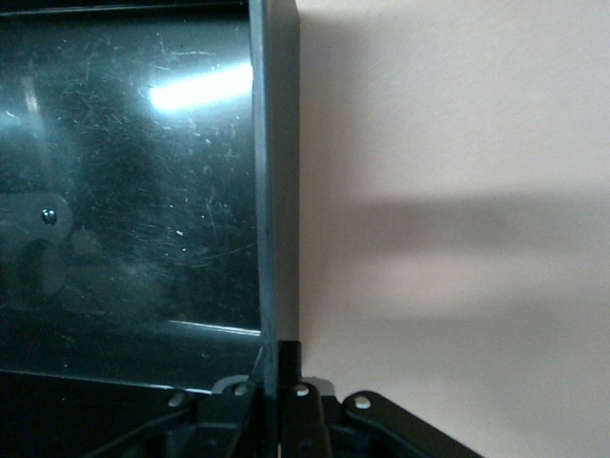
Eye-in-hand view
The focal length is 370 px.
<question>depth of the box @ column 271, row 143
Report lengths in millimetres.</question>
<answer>About 100 mm.</answer>
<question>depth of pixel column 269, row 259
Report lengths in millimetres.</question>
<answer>About 107 mm.</answer>
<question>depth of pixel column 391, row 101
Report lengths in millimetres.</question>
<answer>About 183 mm.</answer>
